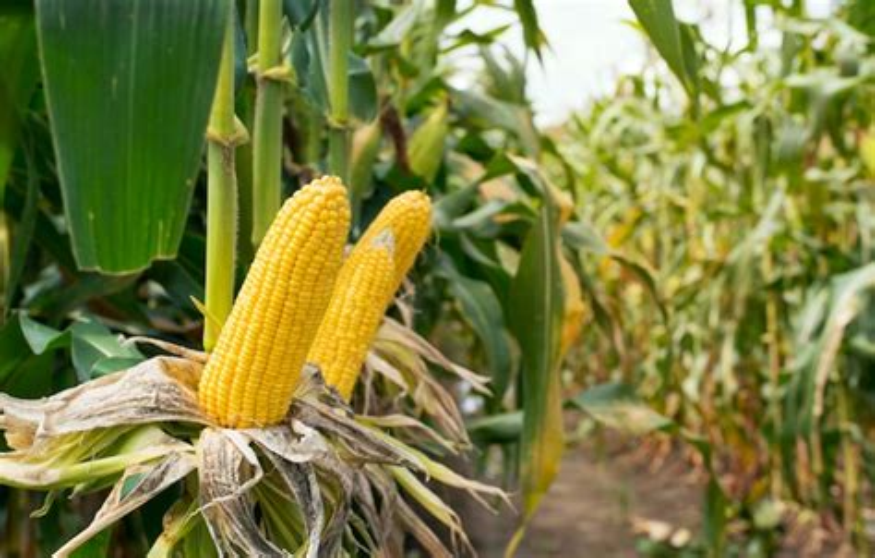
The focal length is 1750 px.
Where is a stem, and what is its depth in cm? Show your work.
Position in the image: (222, 198)
Endpoints: (207, 350), (229, 17)
Span in the image = √((229 - 207)² + (350 - 17)²) = 334 px
Real span ≈ 23.4 cm
Distance from the camera = focal length · real span / span in the image = 1750 · 23.4 / 334 = 122.6 cm
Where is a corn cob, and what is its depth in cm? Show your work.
Position in the image: (277, 309)
Endpoints: (229, 425), (335, 178)
Span in the image = √((335 - 229)² + (425 - 178)²) = 269 px
Real span ≈ 18.1 cm
Distance from the camera = focal length · real span / span in the image = 1750 · 18.1 / 269 = 117.8 cm
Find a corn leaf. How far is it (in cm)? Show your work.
Position in the image: (538, 355)
Endpoints: (530, 514), (545, 196)
Span in the image = √((545 - 530)² + (514 - 196)²) = 318 px
Real span ≈ 31.9 cm
Distance from the camera = focal length · real span / span in the image = 1750 · 31.9 / 318 = 175.6 cm
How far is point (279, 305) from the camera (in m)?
1.170
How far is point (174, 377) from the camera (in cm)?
122.9
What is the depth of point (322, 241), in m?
1.158
